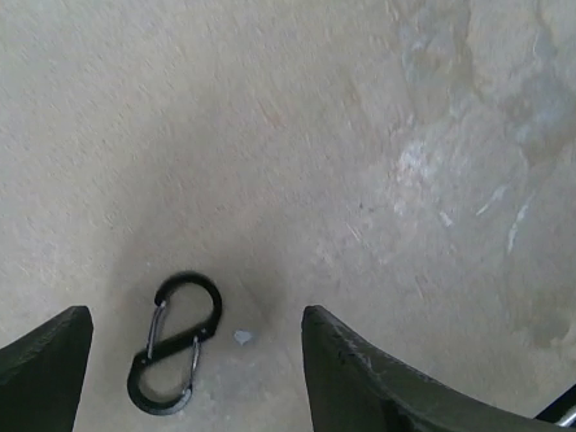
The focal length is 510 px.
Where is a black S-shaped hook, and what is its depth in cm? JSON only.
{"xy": [204, 331], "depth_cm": 17.0}
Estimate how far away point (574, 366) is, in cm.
17.8
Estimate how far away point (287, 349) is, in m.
0.174
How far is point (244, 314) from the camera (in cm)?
17.1
